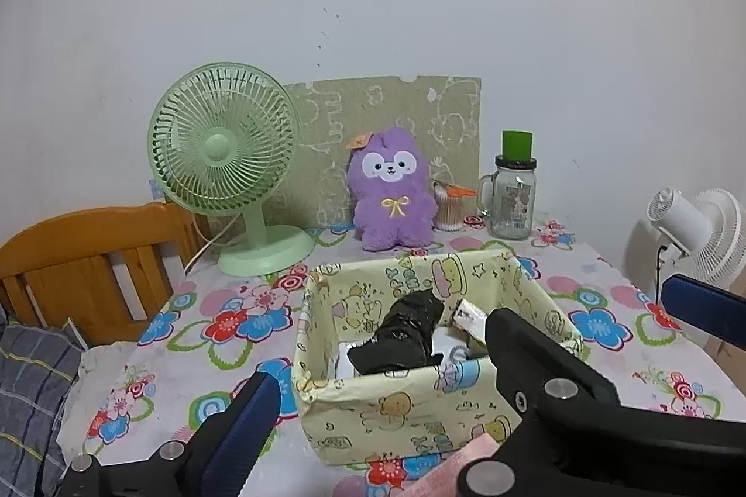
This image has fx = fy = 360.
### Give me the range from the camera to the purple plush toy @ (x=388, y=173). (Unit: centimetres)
57.2 cm

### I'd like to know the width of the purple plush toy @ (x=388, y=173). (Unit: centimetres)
12.2 cm

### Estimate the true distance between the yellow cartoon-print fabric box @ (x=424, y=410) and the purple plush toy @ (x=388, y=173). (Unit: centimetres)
43.8 cm

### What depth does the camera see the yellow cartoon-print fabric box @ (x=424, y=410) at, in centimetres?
21.9 cm

